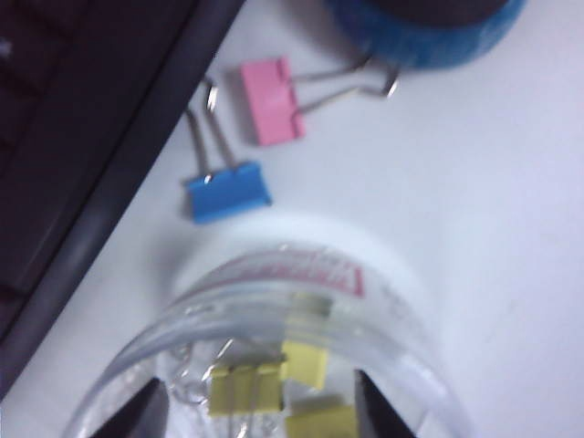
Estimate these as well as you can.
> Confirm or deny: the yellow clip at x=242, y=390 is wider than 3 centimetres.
nope
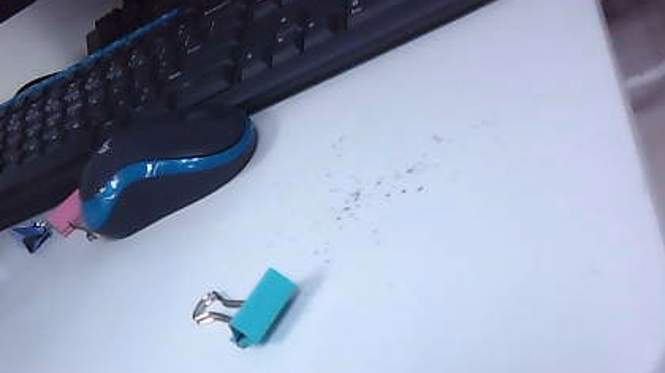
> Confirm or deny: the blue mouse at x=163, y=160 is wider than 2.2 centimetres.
yep
